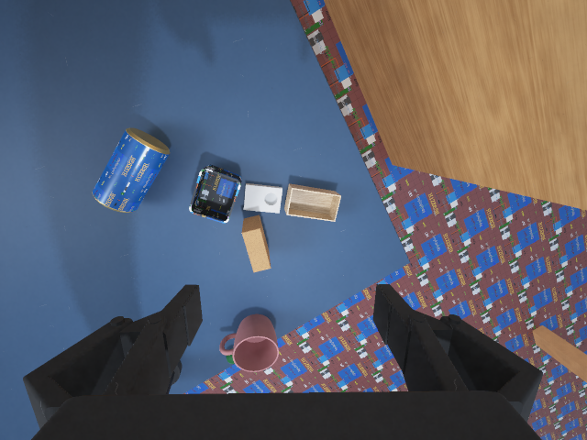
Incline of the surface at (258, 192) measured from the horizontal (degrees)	0
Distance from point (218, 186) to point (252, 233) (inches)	5
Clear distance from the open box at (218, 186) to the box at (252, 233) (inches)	1
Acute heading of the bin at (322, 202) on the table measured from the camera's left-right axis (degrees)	11
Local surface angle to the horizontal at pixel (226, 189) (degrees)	0
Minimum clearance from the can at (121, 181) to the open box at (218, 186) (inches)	2
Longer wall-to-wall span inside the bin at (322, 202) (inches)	4
